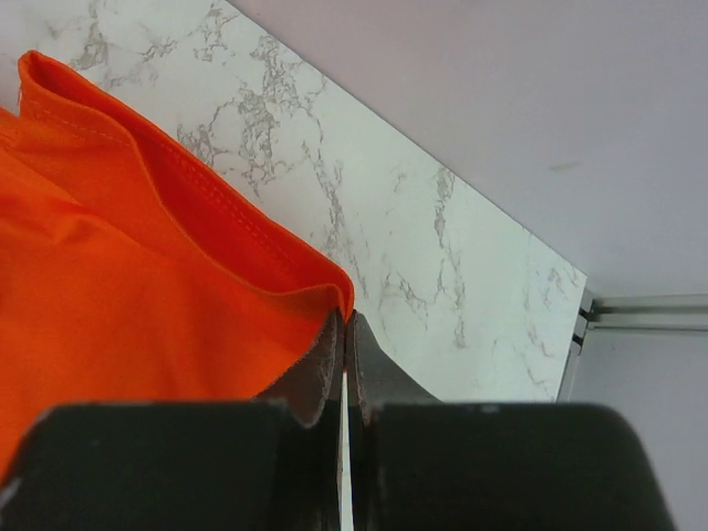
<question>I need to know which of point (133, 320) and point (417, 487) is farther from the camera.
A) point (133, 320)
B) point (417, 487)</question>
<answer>A) point (133, 320)</answer>
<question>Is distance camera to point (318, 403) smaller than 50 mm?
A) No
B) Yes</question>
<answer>A) No</answer>
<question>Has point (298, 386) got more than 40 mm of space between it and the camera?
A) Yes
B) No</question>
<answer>A) Yes</answer>
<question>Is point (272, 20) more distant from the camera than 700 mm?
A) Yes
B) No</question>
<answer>B) No</answer>
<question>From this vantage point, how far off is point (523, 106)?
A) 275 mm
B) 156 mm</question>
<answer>A) 275 mm</answer>
